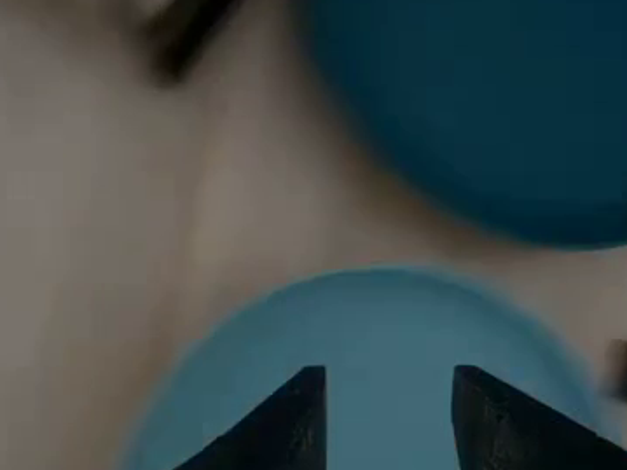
Work out how far the blue plate seen at column 386, row 324 is from the camera's viewpoint. Use a full sentence. -> The estimated depth of the blue plate seen at column 386, row 324 from the camera is 21.0 centimeters.
hand lined up w/ the blue plate seen at column 386, row 324 to within 5 centimeters? -> yep
